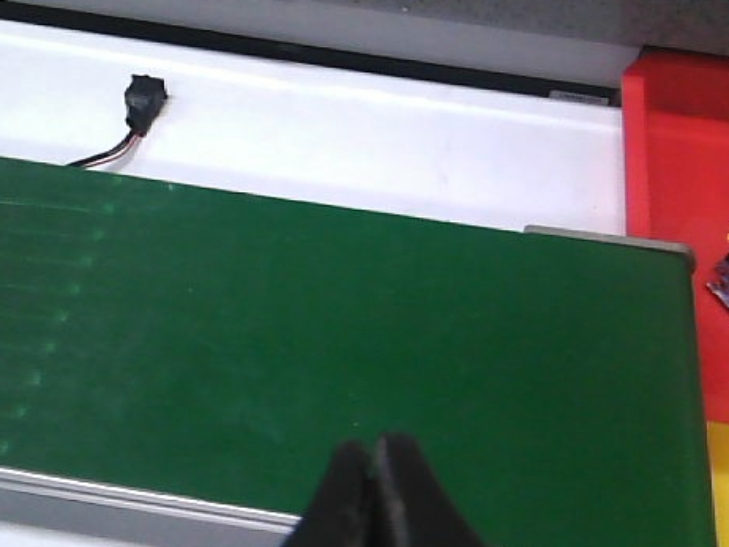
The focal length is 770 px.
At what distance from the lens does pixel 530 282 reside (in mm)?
347

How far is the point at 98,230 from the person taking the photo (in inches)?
14.17

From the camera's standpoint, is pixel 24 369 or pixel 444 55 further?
pixel 444 55

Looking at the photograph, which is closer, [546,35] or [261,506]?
[261,506]

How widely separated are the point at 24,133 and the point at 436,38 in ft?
0.873

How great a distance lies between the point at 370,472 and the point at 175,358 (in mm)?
237

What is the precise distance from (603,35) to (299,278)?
25.7 cm

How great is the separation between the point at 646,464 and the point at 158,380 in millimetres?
197

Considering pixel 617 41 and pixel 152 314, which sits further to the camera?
pixel 617 41

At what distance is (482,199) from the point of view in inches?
18.27

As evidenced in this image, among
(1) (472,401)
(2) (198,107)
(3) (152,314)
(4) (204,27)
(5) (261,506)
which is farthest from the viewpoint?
(4) (204,27)

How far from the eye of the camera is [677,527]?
0.932 ft

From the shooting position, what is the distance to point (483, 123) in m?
0.502

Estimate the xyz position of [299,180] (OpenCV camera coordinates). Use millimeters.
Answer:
(-40, -56, 469)

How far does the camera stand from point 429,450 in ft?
0.987

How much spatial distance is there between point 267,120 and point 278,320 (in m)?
0.204

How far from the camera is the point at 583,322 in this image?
1.099 feet

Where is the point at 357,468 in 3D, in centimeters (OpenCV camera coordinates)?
(-0.1, 2.6, 10.1)

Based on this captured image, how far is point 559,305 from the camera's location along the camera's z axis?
34.0cm

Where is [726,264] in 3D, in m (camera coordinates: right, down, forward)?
(0.191, -0.005, 0.407)

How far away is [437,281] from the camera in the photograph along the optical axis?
0.347 m

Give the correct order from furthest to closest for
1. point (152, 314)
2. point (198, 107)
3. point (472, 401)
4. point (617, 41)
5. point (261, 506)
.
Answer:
point (198, 107), point (617, 41), point (152, 314), point (472, 401), point (261, 506)

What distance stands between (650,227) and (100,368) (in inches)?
12.36
